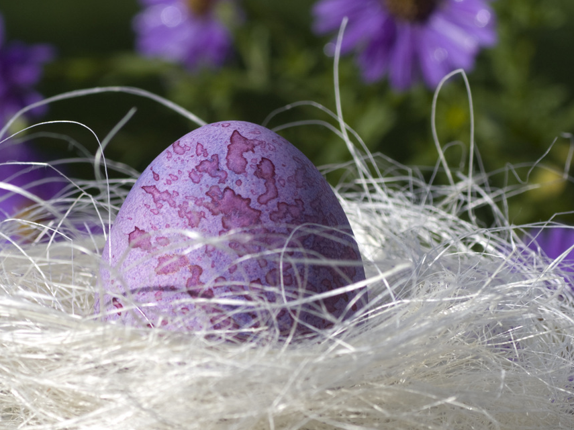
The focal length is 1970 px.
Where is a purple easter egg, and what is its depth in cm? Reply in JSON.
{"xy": [231, 239], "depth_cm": 32.8}
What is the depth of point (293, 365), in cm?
31.5
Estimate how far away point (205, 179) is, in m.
0.344
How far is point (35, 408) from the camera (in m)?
0.325
